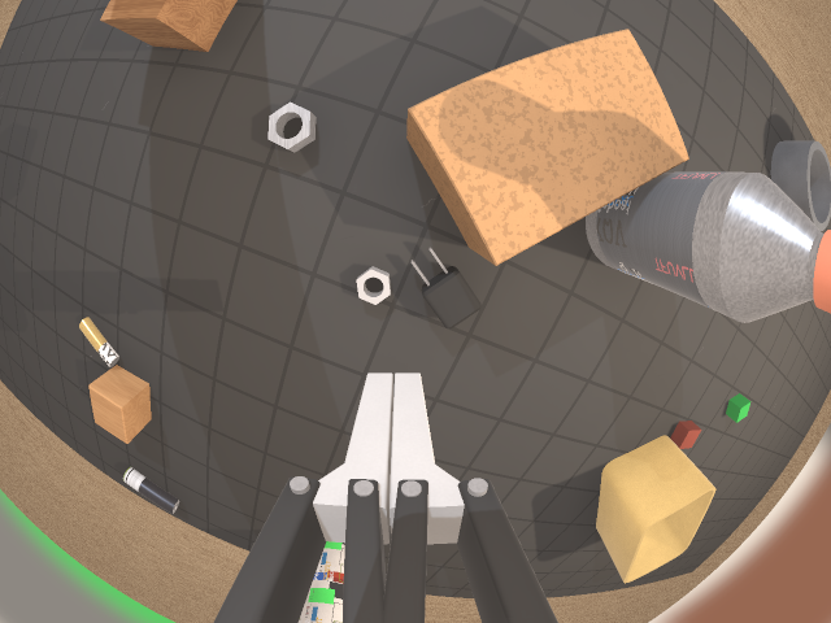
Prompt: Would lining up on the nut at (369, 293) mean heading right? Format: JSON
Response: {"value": false}

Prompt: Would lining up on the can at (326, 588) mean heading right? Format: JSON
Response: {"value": false}

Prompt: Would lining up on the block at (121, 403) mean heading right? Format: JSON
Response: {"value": false}

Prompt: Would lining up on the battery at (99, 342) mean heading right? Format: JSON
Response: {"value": false}

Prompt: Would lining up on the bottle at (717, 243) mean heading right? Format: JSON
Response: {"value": true}

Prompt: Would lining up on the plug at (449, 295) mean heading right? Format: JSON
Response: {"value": true}

